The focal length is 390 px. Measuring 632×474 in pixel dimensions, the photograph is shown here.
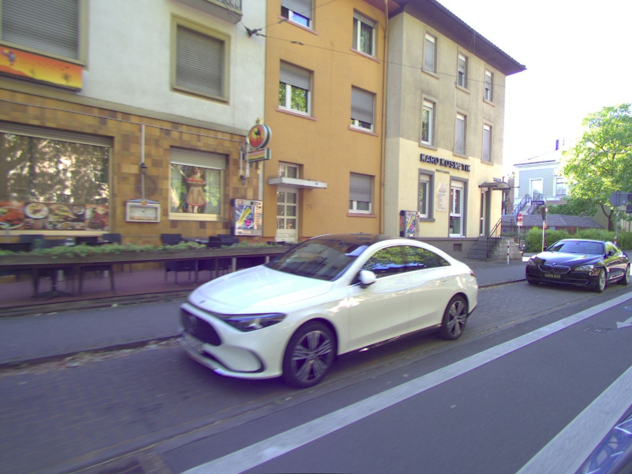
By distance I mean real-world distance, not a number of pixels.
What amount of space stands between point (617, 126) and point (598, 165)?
157 inches

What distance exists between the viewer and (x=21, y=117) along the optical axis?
807 centimetres

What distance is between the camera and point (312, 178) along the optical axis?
43.5 ft

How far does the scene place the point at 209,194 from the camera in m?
11.3

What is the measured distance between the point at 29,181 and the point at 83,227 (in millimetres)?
1407

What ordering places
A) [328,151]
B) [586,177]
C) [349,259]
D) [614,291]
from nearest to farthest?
1. [349,259]
2. [614,291]
3. [328,151]
4. [586,177]

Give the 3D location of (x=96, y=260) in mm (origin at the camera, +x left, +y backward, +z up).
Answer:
(3486, -6187, -351)

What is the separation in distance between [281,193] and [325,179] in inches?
63.4

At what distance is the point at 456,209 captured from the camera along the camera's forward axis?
1862 cm

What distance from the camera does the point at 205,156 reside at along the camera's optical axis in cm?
1100

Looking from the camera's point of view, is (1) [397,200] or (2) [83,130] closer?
(2) [83,130]

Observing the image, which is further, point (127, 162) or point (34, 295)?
point (127, 162)

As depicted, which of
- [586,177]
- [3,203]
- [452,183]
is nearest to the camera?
[3,203]

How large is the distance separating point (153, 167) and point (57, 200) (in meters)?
2.20

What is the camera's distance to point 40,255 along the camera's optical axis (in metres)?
5.69

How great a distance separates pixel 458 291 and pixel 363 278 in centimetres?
209

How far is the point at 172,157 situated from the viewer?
10.4 meters

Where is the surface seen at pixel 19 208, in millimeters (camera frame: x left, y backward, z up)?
(6367, -8329, 582)

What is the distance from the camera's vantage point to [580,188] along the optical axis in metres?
38.0

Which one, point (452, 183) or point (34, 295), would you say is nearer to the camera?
point (34, 295)

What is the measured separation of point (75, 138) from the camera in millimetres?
8929

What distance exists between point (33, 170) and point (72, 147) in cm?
93

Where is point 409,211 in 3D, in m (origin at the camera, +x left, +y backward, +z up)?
(-3.61, -15.15, 0.94)
